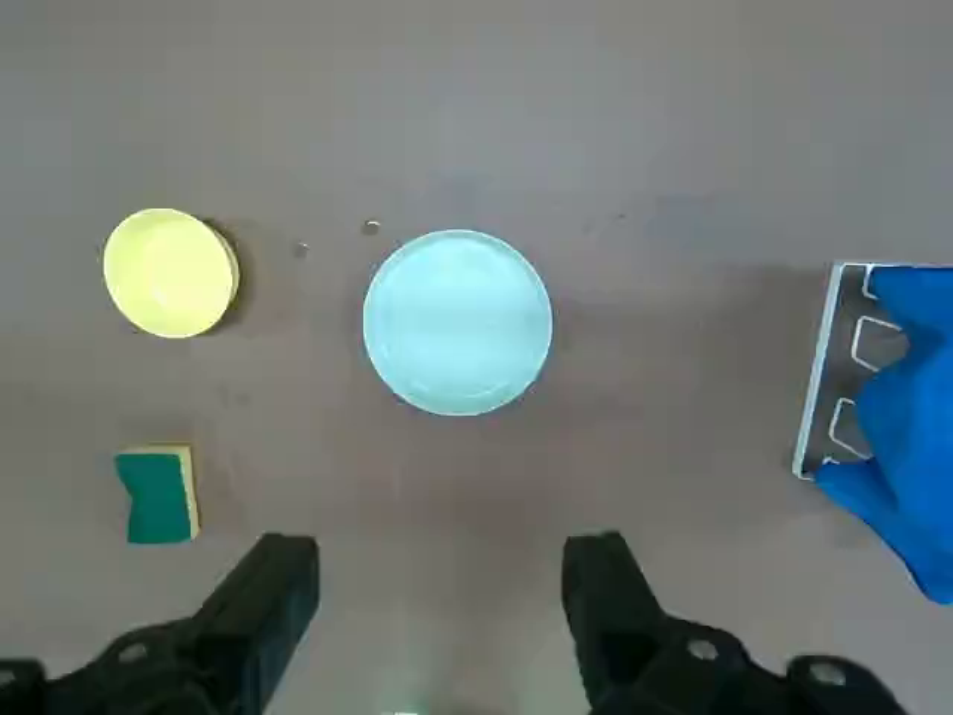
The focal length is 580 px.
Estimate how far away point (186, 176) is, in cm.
54.7
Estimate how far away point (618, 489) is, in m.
0.62
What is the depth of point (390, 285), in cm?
56.2
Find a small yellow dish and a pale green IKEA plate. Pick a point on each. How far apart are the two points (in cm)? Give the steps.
Small yellow dish: at (170, 268), depth: about 56.0 cm
Pale green IKEA plate: at (457, 313), depth: about 57.4 cm
Difference across the image: about 28.4 cm
Depth difference = 57.4 - 56.0 = 1.4 cm
Straight-line distance = sqrt(difference across the image^2 + depth difference^2) = sqrt(28.4^2 + 1.4^2) = 28.4 cm
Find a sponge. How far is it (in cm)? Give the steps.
Pixel: (157, 477)
Edges: (131, 497), (193, 490)
Size in pixels = sqrt((193 - 131)^2 + (497 - 490)^2) = 62 px
True size: about 6.4 cm
Distance from the camera = focal length * true size / size in pixels = 580 * 6.4 / 62 = 59.9 cm
